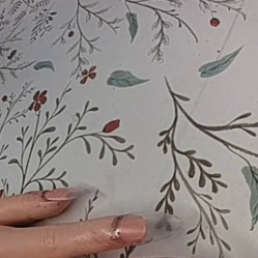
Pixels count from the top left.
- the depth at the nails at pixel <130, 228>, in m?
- Looks like 0.132 m.
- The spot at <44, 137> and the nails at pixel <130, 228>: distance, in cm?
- I'd say 11.4 cm.
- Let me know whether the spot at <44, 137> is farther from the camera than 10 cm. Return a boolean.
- True
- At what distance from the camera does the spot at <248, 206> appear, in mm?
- I'd estimate 132 mm.
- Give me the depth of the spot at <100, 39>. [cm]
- Estimated at 24.9 cm.
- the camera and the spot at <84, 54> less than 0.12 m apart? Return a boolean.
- False
